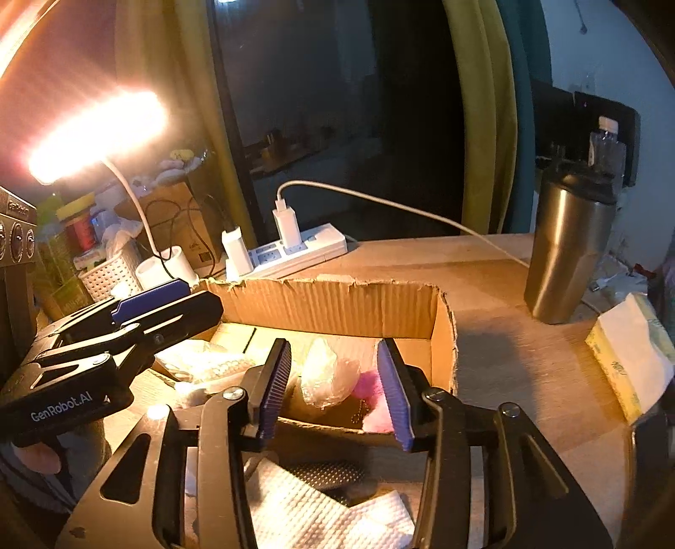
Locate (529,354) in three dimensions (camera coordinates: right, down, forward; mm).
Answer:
(196, 79, 199)

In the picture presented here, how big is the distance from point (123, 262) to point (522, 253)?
62.6cm

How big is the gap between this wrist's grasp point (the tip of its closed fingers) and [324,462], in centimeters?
10.4

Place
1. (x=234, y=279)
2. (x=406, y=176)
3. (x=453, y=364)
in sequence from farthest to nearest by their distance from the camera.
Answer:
(x=406, y=176)
(x=234, y=279)
(x=453, y=364)

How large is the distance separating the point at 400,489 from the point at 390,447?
3.8 centimetres

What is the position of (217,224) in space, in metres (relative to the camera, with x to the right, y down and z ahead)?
(-0.228, -0.101, 0.463)

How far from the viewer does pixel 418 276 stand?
332 mm

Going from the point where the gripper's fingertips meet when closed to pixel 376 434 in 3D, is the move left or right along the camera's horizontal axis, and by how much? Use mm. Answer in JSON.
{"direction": "right", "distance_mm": 22}

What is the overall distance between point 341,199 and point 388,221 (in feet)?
0.559

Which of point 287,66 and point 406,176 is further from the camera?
point 406,176

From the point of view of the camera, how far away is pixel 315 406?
165mm

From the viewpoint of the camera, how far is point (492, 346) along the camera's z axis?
8.67 inches

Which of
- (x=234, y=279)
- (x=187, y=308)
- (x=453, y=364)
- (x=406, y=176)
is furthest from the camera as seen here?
(x=406, y=176)

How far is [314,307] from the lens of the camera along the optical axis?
25.6cm

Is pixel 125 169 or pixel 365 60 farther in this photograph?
pixel 365 60

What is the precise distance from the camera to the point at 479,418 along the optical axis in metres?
0.065

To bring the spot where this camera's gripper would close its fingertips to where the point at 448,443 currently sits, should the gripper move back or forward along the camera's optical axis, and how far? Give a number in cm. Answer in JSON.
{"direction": "back", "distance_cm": 7.5}

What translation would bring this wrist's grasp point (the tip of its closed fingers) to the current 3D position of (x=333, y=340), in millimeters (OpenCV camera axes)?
(-1, 30, 136)

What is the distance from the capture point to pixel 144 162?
365 mm

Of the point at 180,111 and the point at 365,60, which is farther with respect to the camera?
the point at 365,60

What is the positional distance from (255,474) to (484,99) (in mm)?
895

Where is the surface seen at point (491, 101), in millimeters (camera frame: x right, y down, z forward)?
(453, -500, 520)

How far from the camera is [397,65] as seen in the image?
55.4 centimetres

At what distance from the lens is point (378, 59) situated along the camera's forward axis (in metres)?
0.541

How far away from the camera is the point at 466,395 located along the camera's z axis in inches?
7.40

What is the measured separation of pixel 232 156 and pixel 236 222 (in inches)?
5.48

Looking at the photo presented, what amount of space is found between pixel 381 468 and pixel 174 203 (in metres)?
0.443
